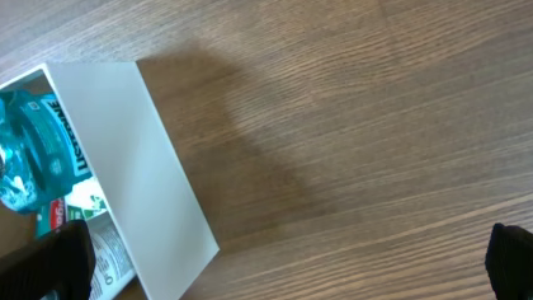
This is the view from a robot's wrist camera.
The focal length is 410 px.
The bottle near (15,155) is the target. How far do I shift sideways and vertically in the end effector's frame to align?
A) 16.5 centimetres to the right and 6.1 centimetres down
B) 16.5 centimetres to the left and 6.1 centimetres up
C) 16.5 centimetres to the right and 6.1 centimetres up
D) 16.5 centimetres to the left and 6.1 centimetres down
D
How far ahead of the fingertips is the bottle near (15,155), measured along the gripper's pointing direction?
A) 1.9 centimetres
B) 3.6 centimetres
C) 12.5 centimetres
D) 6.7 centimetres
C
